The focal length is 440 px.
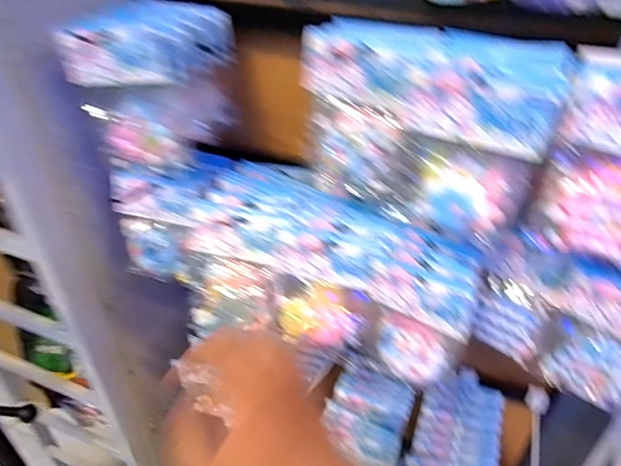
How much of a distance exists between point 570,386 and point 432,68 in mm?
398

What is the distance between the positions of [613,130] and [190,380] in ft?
1.301

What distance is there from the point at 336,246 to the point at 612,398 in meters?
0.362

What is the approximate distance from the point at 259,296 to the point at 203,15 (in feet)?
1.135

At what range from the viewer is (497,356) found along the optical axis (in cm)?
76.5

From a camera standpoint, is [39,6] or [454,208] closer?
[454,208]

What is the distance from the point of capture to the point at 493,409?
69.5 centimetres

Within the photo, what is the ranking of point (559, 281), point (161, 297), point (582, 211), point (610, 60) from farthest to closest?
point (161, 297)
point (559, 281)
point (610, 60)
point (582, 211)

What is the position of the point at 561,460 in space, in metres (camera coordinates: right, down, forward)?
(0.634, 0.576, 1.002)

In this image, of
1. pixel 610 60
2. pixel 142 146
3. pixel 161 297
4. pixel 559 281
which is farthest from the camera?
pixel 161 297

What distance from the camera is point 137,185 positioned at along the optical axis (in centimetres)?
64.3

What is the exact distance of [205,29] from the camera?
0.564 meters

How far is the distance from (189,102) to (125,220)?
0.193 metres

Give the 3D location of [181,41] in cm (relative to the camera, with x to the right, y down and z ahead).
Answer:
(-14.0, -21.0, 53.3)

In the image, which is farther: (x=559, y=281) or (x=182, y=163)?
(x=182, y=163)

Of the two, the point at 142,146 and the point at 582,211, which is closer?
the point at 582,211

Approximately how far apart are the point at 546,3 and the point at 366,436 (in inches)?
24.14

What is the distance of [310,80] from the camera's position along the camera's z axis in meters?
0.493

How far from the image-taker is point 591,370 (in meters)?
0.463

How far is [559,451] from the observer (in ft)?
3.320

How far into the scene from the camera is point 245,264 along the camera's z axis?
0.571 m

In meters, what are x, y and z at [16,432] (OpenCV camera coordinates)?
(-0.777, 0.538, 1.227)

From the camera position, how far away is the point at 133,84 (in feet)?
1.791
